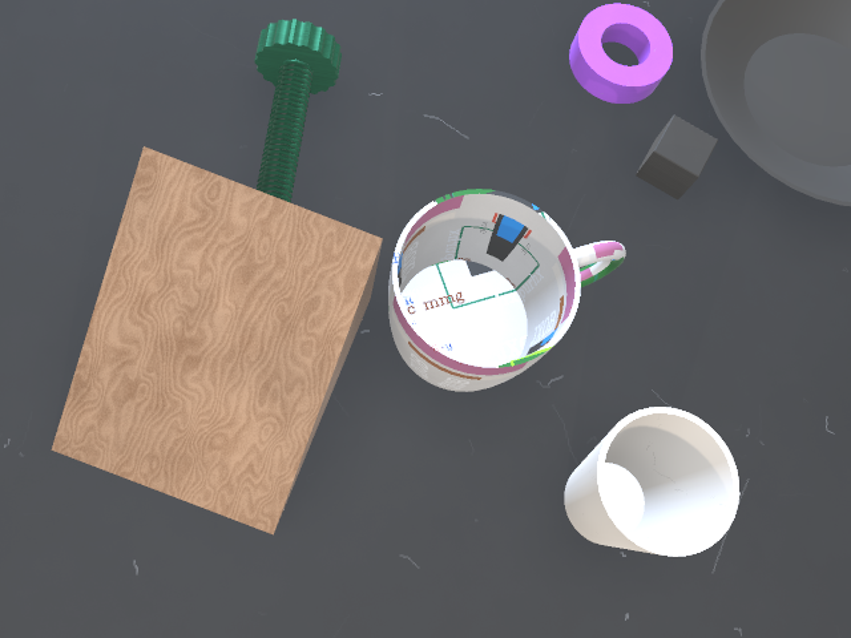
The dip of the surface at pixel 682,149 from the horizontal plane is 0 deg.
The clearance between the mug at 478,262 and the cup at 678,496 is 4.6 centimeters.
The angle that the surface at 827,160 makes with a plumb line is 88 deg.
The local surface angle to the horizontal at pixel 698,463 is 83 deg.
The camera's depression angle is 70 deg.
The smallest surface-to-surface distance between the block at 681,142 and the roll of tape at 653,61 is 2.9 centimeters.
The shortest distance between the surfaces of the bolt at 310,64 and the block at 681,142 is 18.8 centimeters.
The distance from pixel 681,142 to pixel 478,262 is 14.0 centimeters.
